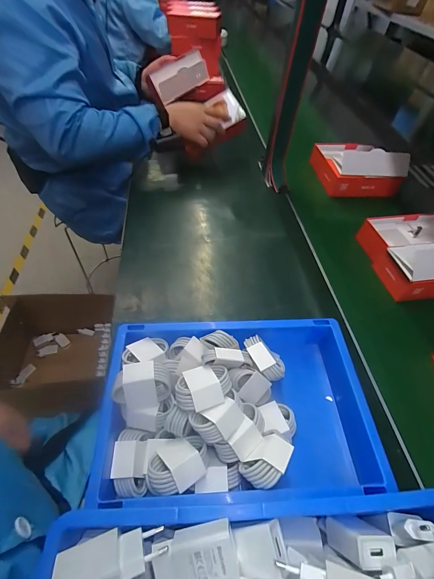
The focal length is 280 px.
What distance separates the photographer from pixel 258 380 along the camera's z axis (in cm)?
35.7

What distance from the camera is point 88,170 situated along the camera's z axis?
775mm

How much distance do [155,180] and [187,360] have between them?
1.733 ft

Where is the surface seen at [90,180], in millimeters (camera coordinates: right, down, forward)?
(-357, -308, 799)

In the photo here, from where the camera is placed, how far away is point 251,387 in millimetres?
356

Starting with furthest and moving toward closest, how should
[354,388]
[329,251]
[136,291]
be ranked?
[136,291] → [329,251] → [354,388]

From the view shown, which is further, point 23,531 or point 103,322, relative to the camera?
point 103,322

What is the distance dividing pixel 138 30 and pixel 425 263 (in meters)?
1.512

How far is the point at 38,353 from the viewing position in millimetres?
1042

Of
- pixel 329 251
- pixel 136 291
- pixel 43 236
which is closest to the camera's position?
pixel 329 251

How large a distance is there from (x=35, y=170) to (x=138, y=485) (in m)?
0.833

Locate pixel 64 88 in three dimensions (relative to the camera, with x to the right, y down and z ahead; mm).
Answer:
(-309, -406, 574)

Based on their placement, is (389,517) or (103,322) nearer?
(389,517)

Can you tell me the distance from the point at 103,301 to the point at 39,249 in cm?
87.2

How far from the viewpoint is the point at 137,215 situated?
75.0 centimetres

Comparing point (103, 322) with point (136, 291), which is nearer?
point (136, 291)

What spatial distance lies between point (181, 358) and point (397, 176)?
693mm

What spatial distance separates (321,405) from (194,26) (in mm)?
1241

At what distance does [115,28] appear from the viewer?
1.214 metres

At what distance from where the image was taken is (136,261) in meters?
0.862

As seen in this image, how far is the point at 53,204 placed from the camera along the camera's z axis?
2.780 feet

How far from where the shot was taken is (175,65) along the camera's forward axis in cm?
82.9

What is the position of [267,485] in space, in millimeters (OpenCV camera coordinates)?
(50, 194, 280)
